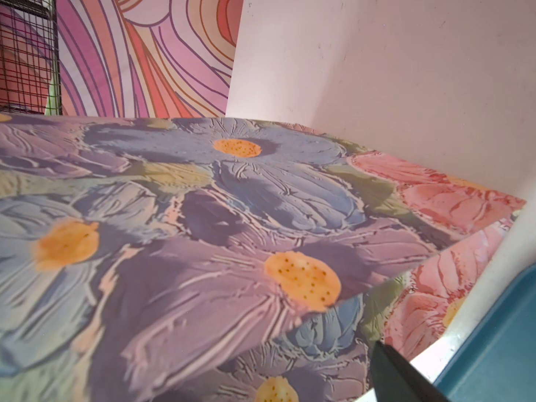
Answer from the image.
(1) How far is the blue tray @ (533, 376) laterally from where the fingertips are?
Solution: The side-to-side move that centers the gripper on the blue tray is 0.162 m right.
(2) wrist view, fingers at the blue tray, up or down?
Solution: As shown by the wrist cam, the gripper reaches the blue tray in aim by moving down.
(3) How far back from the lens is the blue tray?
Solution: In camera coordinates, the blue tray has a depth of 0.146 m.
